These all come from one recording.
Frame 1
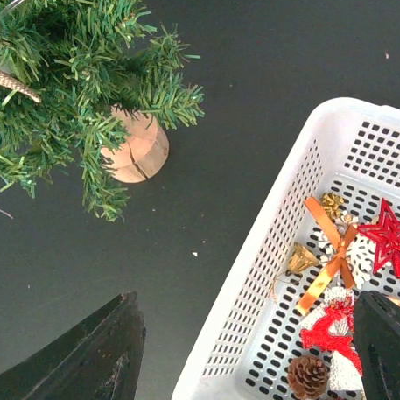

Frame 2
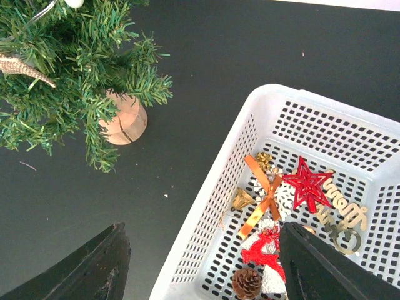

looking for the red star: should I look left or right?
right
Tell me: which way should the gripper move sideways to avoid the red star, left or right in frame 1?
left
